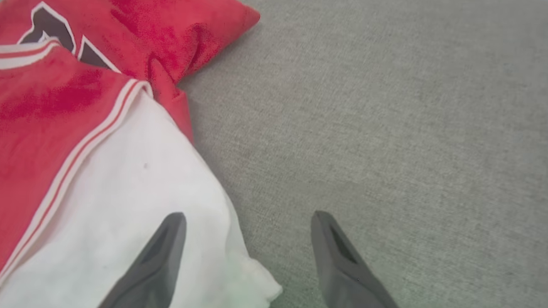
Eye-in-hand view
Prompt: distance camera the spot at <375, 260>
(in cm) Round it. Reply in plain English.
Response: The camera sees the spot at <375, 260> at a depth of 15 centimeters.

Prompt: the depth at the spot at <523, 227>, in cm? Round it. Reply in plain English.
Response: Seen from the camera, the spot at <523, 227> lies at a depth of 15 centimeters.

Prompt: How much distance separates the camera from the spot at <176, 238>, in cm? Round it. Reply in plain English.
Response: Relative to the camera, the spot at <176, 238> sits at a depth of 9 centimeters.

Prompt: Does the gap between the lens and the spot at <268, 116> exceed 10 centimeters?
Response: Yes.

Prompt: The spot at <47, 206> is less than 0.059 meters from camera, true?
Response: No.

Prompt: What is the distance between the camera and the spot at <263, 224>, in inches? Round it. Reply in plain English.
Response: The spot at <263, 224> lies at roughly 6 inches from the camera.

